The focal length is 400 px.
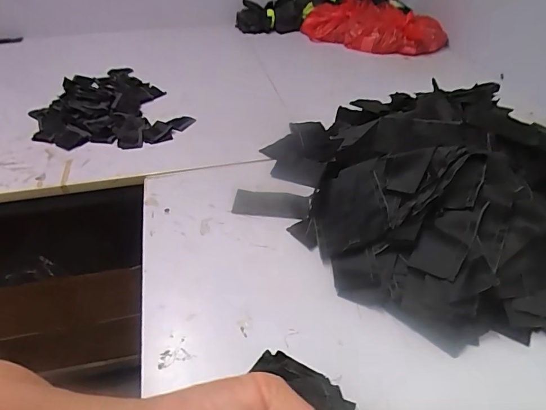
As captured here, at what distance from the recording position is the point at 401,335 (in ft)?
1.441

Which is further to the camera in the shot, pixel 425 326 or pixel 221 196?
pixel 221 196

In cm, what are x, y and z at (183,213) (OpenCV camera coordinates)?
(-13.7, 1.2, 60.5)

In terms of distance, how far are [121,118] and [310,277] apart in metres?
0.578

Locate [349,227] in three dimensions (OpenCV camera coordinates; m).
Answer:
(0.104, 0.030, 0.537)

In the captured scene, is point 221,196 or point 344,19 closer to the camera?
point 221,196

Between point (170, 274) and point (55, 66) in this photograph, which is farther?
point (55, 66)

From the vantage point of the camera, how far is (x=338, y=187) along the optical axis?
1.963 feet

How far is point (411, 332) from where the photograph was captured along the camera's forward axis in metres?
0.441

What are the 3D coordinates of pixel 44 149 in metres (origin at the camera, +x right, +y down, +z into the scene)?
(-0.439, -0.106, 0.762)

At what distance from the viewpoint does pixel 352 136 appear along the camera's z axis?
28.89 inches

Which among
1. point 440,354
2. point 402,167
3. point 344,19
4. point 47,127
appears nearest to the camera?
point 440,354

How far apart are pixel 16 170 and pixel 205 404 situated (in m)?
0.703

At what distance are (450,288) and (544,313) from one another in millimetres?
107

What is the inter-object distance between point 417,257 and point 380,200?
10.4 centimetres

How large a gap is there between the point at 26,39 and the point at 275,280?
130.5 cm

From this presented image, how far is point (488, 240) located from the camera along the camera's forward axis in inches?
17.87

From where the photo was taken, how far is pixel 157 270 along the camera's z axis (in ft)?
1.691

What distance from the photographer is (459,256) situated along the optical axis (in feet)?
1.478

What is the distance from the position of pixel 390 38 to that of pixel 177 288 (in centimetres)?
98.1

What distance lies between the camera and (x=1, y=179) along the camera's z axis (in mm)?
693

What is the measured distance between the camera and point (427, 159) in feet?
1.655

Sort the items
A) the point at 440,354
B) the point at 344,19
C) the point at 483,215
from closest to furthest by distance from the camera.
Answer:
the point at 440,354 → the point at 483,215 → the point at 344,19
